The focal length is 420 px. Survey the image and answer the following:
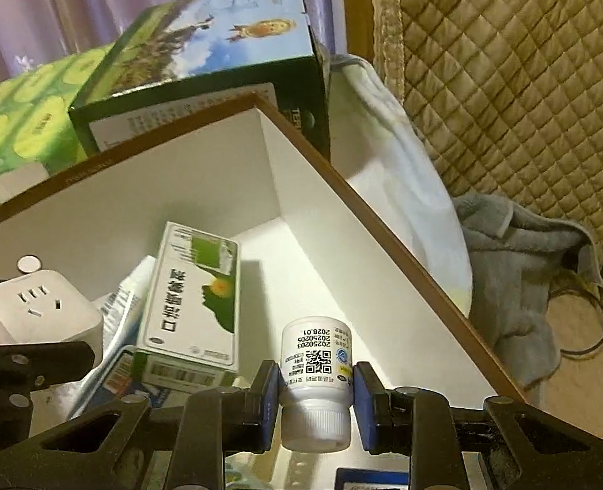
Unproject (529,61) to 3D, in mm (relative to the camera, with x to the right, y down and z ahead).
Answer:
(264, -219, 422)

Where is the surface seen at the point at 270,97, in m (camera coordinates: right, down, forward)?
(-0.023, -0.109, 0.307)

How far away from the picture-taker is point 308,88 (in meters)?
0.303

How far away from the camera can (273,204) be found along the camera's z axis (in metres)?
0.342

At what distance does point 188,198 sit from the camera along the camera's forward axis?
305mm

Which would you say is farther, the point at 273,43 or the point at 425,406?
the point at 273,43

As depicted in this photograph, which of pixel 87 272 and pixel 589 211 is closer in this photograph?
pixel 87 272

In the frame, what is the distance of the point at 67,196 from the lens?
25.8 centimetres

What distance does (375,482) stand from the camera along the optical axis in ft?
0.504

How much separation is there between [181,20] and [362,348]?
36.1cm

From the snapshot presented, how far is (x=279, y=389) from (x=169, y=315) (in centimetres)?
12.1

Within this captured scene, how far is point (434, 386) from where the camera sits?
0.599 ft

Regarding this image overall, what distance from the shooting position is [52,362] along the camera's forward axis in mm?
145

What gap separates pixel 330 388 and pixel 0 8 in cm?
167.4

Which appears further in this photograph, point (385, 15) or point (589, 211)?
point (589, 211)

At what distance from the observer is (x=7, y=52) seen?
1.199m

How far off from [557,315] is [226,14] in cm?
63.1

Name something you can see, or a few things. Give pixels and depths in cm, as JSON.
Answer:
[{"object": "cube", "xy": [41, 314], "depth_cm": 17.2}, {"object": "small white pill bottle", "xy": [315, 378], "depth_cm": 12.5}, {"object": "grey cloth", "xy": [519, 268], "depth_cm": 54.0}, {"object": "quilted beige cover", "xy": [530, 72], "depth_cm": 43.1}]
